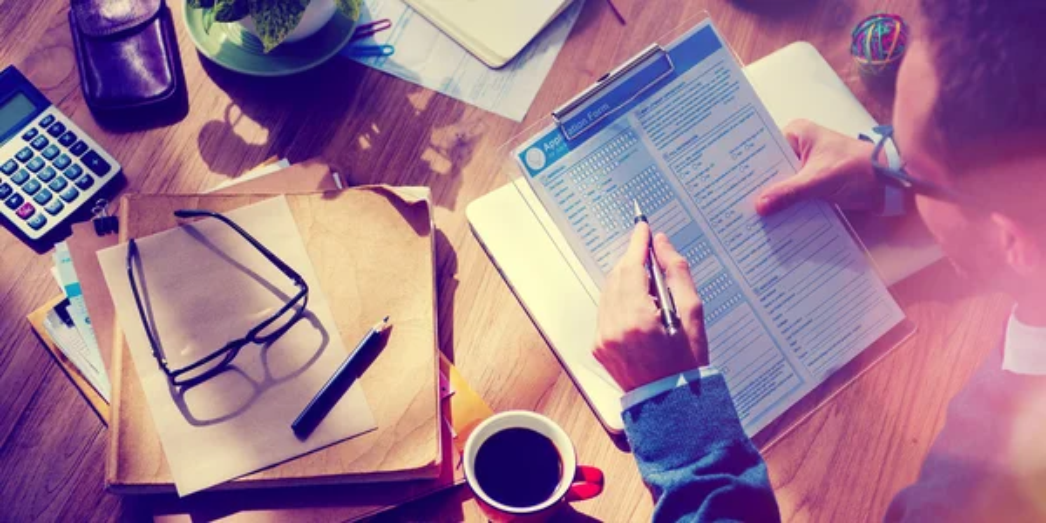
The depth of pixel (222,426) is 85.5 cm.
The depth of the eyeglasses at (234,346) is 86.4 cm.
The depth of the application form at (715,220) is 92.5 cm.
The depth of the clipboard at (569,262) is 92.8 cm.
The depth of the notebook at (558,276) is 92.6 cm.
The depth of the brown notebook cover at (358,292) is 89.5 cm.
